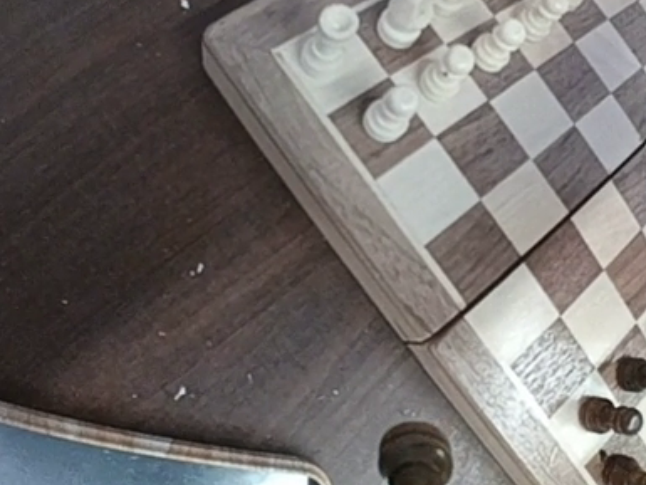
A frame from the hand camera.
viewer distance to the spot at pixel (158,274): 0.211 m
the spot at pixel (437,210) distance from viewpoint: 0.207 m
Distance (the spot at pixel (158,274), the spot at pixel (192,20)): 0.107 m
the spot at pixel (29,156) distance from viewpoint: 0.206 m
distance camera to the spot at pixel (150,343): 0.207 m
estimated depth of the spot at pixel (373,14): 0.215 m
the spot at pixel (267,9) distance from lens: 0.207 m
